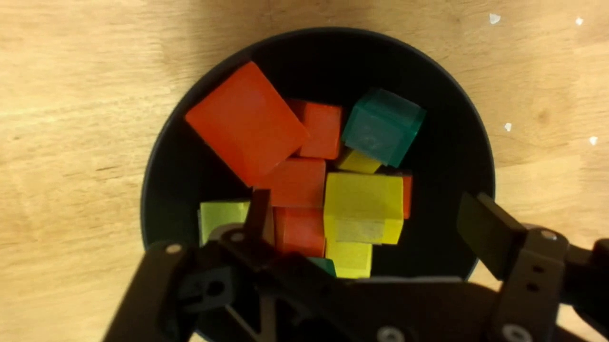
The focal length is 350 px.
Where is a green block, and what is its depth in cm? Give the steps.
Location: (383, 130)
Opposite edges: (351, 110), (413, 141)
Size in the image = sqrt((413 - 351)^2 + (141 - 110)^2) = 69 px
Physical size: about 3.5 cm
Depth = focal length * physical size / size in the image = 350 * 3.5 / 69 = 17.8 cm
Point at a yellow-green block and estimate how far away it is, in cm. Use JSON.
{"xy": [220, 215], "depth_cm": 19.1}
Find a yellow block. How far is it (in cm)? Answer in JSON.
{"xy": [364, 199], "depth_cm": 18.6}
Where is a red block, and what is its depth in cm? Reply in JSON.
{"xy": [247, 125], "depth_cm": 16.2}
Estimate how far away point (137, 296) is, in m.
0.086
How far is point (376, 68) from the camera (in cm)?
18.0
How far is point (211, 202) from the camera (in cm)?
19.2
